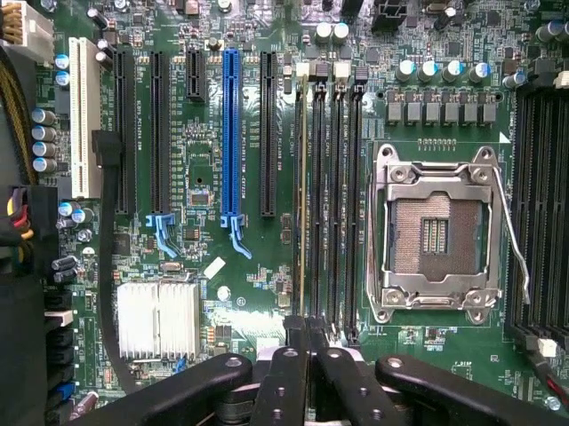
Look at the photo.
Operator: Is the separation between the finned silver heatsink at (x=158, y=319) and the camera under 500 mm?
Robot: Yes.
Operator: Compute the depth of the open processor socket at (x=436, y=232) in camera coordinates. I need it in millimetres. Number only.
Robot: 200
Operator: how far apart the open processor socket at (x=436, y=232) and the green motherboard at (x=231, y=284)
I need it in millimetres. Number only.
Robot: 122
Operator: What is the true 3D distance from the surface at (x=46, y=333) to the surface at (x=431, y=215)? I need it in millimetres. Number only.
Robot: 234
